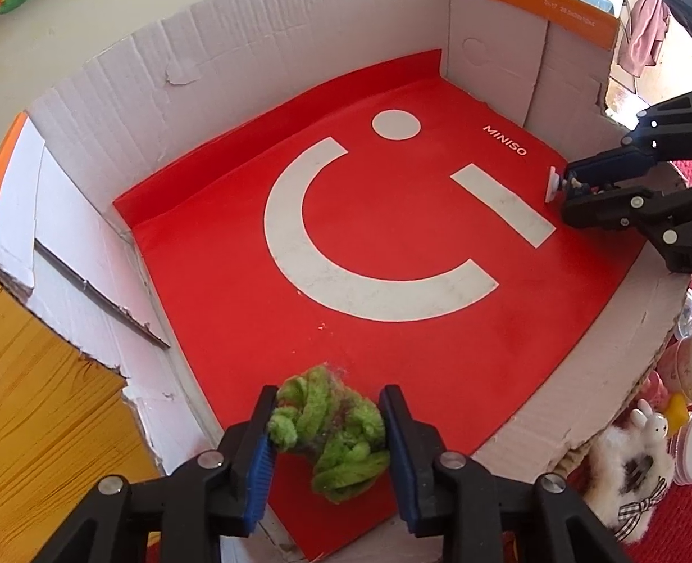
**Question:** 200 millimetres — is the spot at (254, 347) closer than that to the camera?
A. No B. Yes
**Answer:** B

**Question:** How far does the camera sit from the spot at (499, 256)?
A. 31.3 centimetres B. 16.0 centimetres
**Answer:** B

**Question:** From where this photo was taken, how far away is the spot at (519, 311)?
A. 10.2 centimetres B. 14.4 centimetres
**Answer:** B

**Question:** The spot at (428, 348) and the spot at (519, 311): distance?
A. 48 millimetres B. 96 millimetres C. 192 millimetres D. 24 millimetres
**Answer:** A

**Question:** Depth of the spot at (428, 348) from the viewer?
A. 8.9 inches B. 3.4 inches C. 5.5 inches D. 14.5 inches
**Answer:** C

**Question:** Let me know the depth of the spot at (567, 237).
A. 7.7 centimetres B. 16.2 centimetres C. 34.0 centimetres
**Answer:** B

